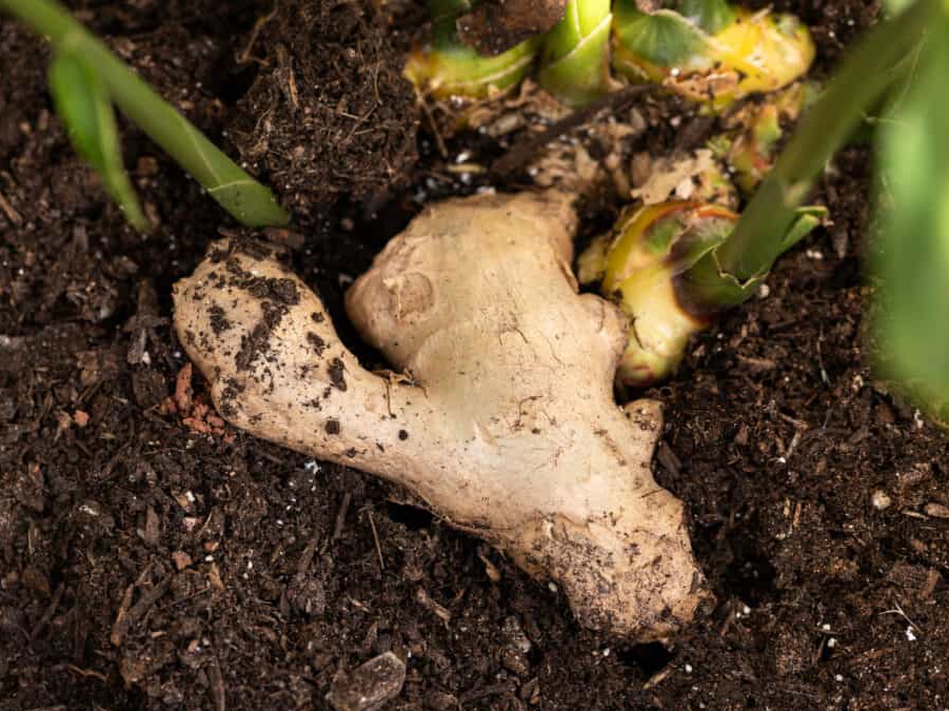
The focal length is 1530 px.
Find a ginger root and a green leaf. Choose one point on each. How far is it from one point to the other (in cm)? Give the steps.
Ginger root: pixel (463, 396), depth ≈ 32.6 cm
Green leaf: pixel (93, 127), depth ≈ 27.0 cm
Offset across the image ≈ 8.1 cm
Depth offset = 32.6 − 27.0 = 5.6 cm
Total distance = √(offset across the image² + depth offset²) = √(8.1² + 5.6²) = 9.8 cm
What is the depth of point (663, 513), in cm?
32.8
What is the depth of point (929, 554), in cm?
32.7
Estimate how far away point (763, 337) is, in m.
0.348
